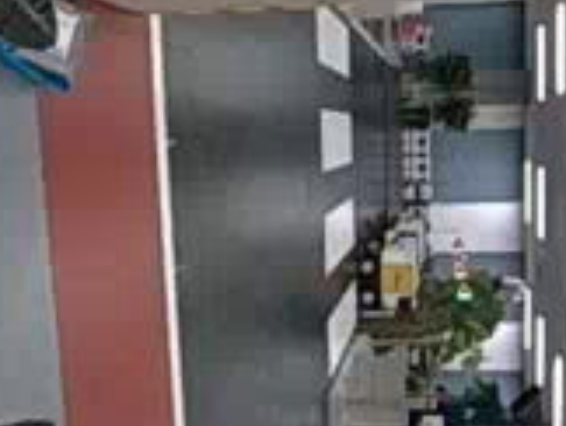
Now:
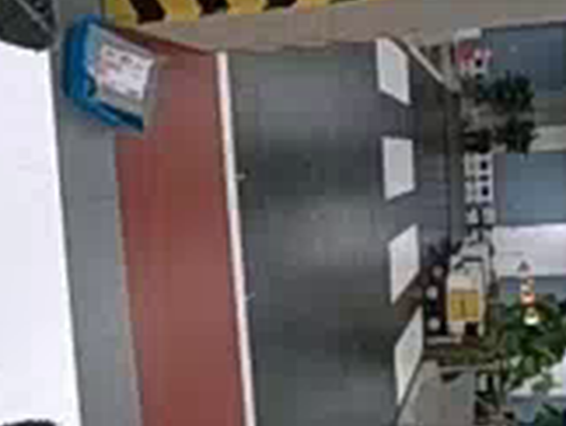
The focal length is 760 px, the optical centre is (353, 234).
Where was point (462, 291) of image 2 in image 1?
[397, 266]
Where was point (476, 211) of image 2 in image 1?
[414, 187]
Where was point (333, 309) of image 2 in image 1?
[266, 281]
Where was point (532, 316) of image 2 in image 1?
[465, 291]
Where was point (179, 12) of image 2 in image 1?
out of view
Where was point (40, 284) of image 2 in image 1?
out of view
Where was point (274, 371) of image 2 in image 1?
[203, 342]
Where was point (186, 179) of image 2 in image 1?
[114, 144]
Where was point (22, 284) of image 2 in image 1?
out of view
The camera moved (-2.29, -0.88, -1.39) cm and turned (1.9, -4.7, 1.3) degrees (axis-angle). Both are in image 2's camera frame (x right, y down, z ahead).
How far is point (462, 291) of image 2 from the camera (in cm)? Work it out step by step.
Same point in image 1: (397, 266)
Lens distortion: small
Without the rotation = (397, 266) rotated by (-1.9, 4.7, -1.3) degrees = (461, 290)
Parallax in x = 461 - 462 = -1 px, too small to triangulate
Depth by eye: about 879.2 cm
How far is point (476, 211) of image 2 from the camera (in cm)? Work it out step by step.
Same point in image 1: (414, 187)
Lens distortion: small
Without the rotation = (414, 187) rotated by (-1.9, 4.7, -1.3) degrees = (476, 210)
Parallax in y = 210 - 211 = -1 px, too small to triangulate
Depth by eye: about 1263.9 cm
